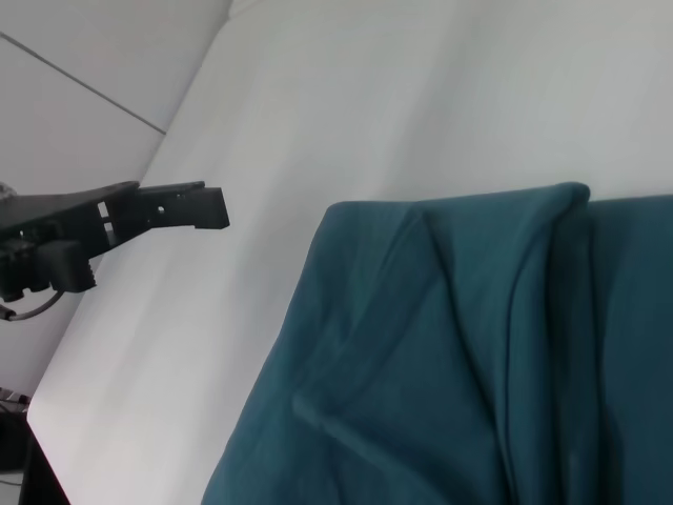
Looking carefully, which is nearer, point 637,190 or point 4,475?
point 637,190

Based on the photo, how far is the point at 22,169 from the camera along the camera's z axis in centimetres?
81.8

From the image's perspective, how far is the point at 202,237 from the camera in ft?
2.040

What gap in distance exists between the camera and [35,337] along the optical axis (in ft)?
2.768

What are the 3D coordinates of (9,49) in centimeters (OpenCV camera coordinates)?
(-41.0, -25.4, 79.2)

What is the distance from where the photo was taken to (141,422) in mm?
540

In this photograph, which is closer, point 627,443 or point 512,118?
point 627,443

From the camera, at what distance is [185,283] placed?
1.981 ft

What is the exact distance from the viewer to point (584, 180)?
11.29 inches

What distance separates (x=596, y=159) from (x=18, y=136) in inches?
29.43

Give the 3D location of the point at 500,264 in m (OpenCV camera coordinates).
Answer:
(0.065, 0.004, 0.263)

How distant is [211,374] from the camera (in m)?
0.481

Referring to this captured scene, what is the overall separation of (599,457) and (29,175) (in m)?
0.794

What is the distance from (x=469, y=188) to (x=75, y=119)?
0.668 meters

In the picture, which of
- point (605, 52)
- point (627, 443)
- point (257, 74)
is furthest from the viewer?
point (257, 74)

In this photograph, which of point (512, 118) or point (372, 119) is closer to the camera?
point (512, 118)

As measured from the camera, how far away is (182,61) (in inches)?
35.80

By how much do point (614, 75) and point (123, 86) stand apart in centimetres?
72.5

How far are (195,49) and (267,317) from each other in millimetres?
594

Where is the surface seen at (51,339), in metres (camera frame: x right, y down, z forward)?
(-0.387, 0.111, 0.854)

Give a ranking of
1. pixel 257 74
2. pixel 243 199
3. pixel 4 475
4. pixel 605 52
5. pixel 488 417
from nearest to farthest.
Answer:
pixel 488 417 → pixel 605 52 → pixel 243 199 → pixel 257 74 → pixel 4 475

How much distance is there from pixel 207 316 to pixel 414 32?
0.278 meters

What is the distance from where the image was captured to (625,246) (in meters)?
0.245
